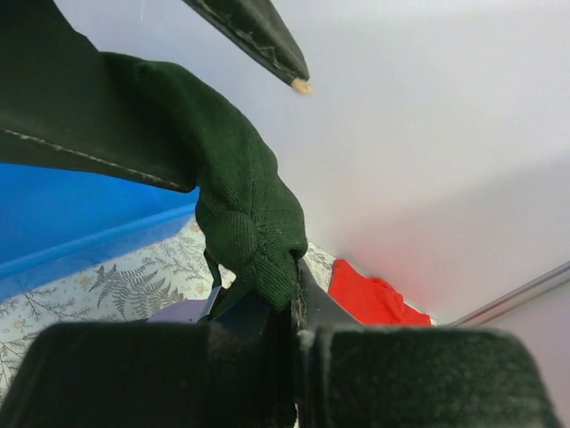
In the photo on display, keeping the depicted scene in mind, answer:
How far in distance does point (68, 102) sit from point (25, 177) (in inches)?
23.69

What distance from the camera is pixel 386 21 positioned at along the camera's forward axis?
535mm

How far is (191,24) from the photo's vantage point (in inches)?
23.82

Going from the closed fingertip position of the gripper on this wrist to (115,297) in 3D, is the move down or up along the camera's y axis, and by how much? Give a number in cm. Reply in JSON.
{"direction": "down", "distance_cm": 10.3}

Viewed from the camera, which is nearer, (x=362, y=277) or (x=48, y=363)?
(x=48, y=363)

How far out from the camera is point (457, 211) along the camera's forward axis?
707 millimetres

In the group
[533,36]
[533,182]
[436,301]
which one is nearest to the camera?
[533,36]

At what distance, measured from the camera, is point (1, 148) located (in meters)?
0.09

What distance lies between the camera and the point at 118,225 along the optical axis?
1.985 ft

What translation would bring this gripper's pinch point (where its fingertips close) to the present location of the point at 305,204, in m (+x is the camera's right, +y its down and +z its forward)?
(0.039, -0.049, 0.639)

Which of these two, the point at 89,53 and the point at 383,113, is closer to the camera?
the point at 89,53

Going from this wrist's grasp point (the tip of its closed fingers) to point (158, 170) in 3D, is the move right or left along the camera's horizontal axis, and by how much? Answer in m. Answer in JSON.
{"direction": "left", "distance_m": 0.040}

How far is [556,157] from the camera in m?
0.60

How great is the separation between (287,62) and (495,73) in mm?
597

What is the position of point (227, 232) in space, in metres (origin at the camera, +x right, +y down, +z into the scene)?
(-0.016, 0.004, 0.093)

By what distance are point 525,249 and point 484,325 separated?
225 mm

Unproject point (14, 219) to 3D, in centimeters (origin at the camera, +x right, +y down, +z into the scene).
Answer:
(-41.3, 0.3, 52.0)

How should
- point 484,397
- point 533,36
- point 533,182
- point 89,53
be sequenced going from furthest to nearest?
point 533,182 → point 533,36 → point 89,53 → point 484,397

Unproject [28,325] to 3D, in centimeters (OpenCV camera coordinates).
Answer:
(-33.9, 14.1, 45.0)

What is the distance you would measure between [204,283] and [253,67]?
15.74 inches

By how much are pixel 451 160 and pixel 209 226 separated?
64.6cm

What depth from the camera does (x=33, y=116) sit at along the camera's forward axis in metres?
0.09

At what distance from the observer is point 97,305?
0.51 m

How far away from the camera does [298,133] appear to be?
2.245 feet

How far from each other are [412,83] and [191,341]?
2.080ft

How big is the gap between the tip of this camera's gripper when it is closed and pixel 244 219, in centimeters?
5.9
